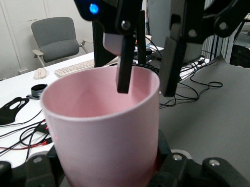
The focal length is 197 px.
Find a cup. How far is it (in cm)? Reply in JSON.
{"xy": [99, 126], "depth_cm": 8.1}
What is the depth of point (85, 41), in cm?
220.5
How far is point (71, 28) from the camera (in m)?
2.20
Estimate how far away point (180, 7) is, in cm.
12.3
